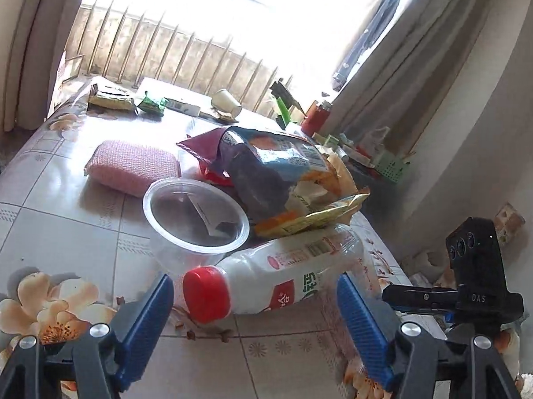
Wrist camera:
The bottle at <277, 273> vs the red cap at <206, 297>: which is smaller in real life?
red cap
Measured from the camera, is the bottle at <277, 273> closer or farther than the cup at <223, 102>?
closer
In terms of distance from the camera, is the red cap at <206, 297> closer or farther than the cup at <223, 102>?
closer
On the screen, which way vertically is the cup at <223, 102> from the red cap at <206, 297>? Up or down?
up
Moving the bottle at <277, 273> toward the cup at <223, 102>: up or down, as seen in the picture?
up
